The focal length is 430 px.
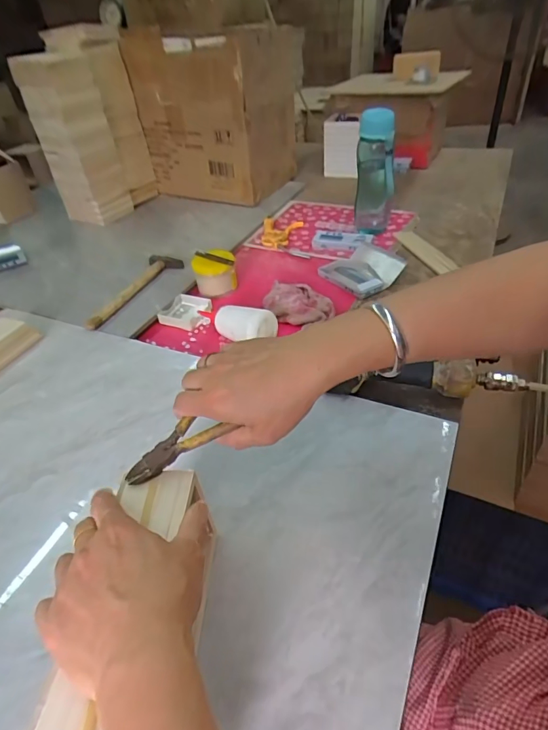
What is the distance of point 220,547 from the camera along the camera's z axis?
420mm

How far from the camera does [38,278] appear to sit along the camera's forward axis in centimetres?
87.5

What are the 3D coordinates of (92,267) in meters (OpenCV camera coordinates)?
(-0.382, -0.204, 0.908)

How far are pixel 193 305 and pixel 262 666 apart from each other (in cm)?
59.3

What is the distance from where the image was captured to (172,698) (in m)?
0.20

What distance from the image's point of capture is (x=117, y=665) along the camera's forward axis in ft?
0.72

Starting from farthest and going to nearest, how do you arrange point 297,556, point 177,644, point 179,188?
point 179,188 > point 297,556 > point 177,644

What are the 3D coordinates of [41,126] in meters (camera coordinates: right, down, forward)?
(-0.511, -0.524, 0.953)

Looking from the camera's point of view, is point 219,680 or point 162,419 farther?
point 162,419

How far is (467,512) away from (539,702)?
0.48 m

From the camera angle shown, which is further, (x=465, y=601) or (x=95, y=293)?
(x=465, y=601)

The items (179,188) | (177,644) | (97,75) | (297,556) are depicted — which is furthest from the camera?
(179,188)

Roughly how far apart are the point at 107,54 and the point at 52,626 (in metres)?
1.14

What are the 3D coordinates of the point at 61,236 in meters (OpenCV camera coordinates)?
(-0.512, -0.310, 1.042)

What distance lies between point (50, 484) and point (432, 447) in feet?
1.42

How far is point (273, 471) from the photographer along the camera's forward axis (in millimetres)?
486

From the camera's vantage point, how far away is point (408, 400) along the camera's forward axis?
1.846 feet

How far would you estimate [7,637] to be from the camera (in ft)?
1.21

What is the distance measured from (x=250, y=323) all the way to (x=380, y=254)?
1.120 feet

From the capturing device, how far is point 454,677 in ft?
1.23

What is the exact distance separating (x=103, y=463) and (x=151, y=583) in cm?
28.4

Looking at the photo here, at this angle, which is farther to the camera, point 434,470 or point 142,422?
point 142,422

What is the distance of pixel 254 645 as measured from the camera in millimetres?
354
